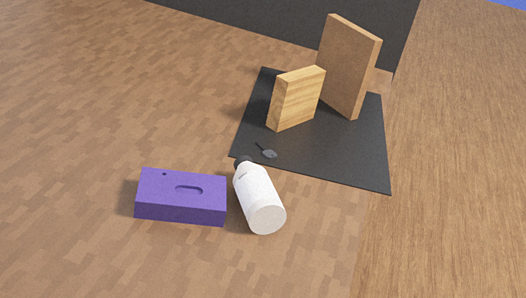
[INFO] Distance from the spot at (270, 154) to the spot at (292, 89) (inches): 5
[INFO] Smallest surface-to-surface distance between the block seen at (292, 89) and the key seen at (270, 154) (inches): 2
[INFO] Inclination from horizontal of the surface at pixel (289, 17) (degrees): 90
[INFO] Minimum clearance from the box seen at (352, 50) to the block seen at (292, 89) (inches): 3
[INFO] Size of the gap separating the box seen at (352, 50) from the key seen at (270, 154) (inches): 9
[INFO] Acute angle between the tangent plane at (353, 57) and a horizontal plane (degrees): 90
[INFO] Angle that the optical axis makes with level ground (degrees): 32
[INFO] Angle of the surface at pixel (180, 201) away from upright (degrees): 90
